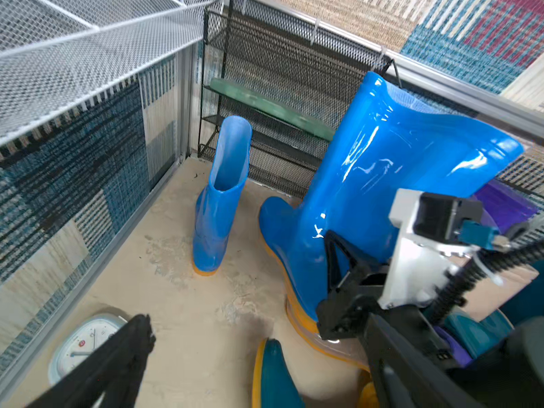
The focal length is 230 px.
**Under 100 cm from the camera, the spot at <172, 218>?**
Yes.

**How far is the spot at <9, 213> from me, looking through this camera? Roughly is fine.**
Close to 25 cm.

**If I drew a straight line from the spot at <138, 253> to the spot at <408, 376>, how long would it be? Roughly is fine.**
Estimated: 49 cm.

